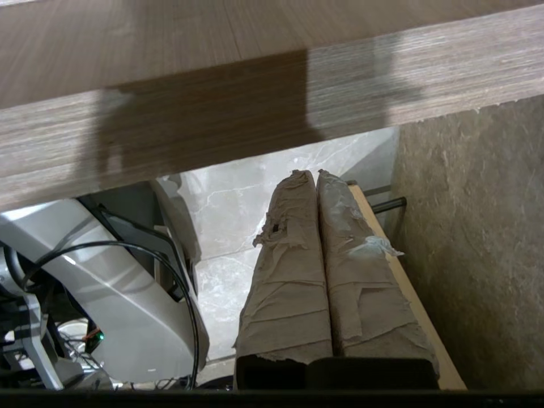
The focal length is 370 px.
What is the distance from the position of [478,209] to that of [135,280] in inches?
19.86

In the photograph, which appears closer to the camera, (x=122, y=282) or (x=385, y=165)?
(x=122, y=282)

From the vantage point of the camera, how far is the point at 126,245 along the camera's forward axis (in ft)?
1.504

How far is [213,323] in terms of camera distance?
1.153 m

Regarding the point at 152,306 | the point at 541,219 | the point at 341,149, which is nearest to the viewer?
the point at 541,219

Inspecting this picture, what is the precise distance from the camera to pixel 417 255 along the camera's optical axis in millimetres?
771

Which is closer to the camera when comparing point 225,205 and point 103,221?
point 103,221

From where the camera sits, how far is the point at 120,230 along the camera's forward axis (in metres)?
0.458

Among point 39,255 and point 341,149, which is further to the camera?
point 341,149

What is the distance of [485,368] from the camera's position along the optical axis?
0.597 metres

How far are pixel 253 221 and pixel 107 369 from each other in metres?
0.406

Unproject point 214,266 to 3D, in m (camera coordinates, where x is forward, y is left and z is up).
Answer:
(0.940, 0.146, -0.160)

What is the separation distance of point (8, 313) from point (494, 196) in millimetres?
725

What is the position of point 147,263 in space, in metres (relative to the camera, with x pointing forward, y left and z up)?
(0.525, 0.176, -0.084)

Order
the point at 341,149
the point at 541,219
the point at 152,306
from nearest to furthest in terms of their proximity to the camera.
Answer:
the point at 541,219
the point at 152,306
the point at 341,149

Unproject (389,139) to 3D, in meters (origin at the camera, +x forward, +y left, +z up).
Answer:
(0.726, -0.236, 0.131)

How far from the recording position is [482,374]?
0.610 meters

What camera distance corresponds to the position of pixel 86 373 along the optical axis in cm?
72.4

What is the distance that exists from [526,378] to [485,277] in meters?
0.145

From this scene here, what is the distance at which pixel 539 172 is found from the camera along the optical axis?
39.8 centimetres

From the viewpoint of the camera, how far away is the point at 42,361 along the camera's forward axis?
0.602 m

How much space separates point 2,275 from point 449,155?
2.222 feet

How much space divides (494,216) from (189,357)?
55.6 centimetres
